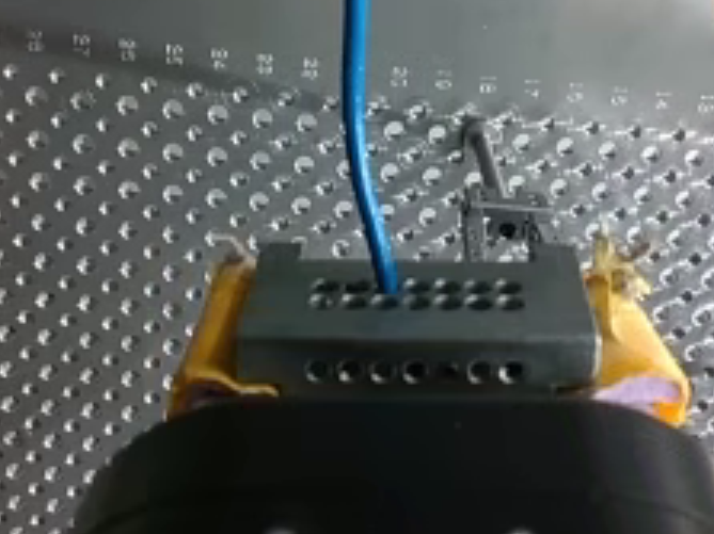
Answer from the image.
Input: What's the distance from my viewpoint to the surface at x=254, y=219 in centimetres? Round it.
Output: 46 cm.
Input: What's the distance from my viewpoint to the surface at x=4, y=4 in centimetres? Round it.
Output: 42 cm.
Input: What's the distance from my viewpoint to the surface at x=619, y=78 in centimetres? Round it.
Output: 42 cm.
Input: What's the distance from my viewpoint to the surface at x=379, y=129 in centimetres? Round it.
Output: 44 cm.
